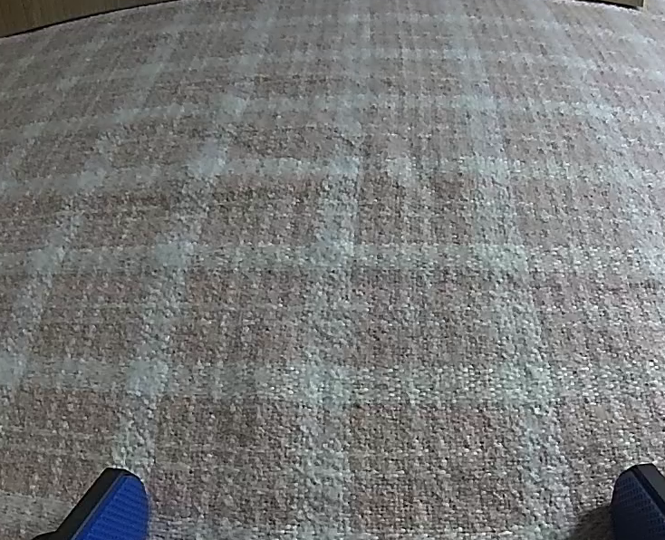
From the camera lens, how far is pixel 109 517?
96 mm

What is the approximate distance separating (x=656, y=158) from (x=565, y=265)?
0.077 meters

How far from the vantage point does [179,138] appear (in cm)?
20.9

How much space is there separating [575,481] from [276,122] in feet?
0.534

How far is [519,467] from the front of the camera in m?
0.118

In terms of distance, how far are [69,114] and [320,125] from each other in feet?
0.404

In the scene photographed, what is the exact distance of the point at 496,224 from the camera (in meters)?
0.169

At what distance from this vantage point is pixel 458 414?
0.129m

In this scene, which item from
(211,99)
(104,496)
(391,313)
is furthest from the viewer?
(211,99)

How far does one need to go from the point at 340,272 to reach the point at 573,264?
0.070 metres

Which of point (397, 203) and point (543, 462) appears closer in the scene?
point (543, 462)

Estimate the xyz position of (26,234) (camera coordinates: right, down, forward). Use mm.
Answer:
(-113, -14, 182)

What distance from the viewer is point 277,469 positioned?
0.403 feet

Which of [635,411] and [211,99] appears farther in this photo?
[211,99]

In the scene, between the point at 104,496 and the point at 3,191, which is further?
the point at 3,191

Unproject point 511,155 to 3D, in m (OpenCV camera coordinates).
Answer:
(0.064, -0.042, 0.190)

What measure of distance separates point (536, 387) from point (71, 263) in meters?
0.147

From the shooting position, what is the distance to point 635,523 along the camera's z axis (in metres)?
0.093

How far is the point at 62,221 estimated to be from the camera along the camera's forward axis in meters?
0.185

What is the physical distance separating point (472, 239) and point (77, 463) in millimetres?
129

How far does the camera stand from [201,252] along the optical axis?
0.554ft

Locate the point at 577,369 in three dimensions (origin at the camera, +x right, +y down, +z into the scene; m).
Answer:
(0.064, 0.026, 0.134)

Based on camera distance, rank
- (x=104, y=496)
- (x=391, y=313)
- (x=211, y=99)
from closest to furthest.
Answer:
(x=104, y=496) < (x=391, y=313) < (x=211, y=99)
